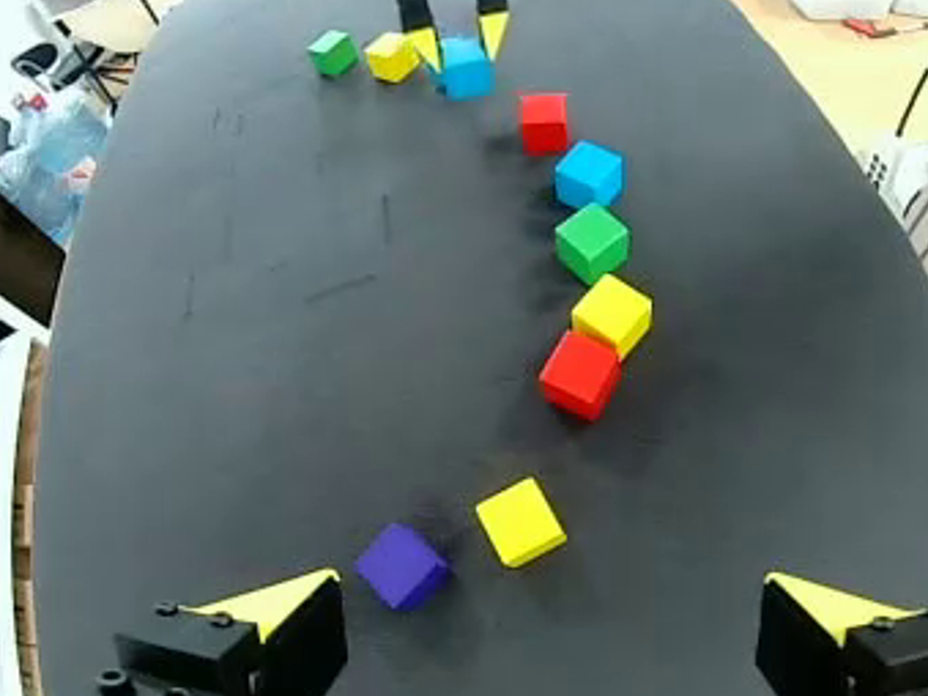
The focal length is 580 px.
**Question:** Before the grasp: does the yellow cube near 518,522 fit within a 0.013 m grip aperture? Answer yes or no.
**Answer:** no

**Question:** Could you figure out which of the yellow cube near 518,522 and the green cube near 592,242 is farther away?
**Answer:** the green cube

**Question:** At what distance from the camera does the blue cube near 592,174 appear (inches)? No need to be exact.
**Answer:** about 13 in

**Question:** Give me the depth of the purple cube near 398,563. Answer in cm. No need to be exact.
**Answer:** about 25 cm

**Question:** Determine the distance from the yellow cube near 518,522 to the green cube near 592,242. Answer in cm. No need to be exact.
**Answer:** about 15 cm

